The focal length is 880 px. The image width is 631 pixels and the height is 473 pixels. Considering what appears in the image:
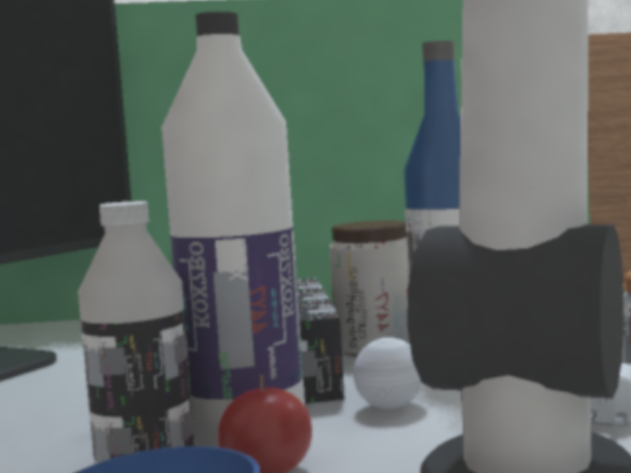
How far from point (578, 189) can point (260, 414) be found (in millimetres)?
247

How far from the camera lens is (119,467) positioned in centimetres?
54.7

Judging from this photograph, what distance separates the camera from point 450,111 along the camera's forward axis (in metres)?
0.792

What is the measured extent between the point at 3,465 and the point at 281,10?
2.227 ft

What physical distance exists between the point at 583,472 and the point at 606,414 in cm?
17.8

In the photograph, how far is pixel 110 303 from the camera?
58.0 centimetres

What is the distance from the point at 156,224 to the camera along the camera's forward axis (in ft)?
3.860

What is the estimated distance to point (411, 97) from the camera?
44.77 inches

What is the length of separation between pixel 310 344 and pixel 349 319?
5.65 inches

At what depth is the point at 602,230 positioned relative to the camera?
1.439 feet

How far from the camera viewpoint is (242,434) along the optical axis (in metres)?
0.563

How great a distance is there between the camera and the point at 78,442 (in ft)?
2.282

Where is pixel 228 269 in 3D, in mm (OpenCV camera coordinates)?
(-59, 23, 622)

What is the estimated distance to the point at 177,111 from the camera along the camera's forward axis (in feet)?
2.061

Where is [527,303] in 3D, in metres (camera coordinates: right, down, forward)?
(0.105, 0.033, 0.429)

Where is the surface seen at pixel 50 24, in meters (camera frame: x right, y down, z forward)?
(-0.299, -0.242, 1.050)

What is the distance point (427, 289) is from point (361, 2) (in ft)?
2.459
